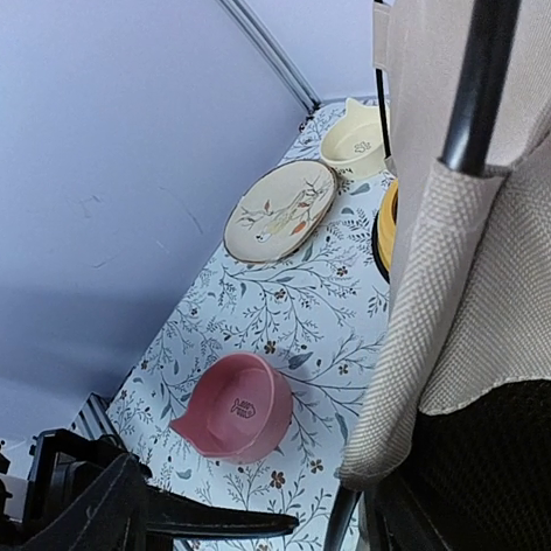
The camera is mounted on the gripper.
tool tip to the black pole at (496, 7), distance please 10.9 centimeters
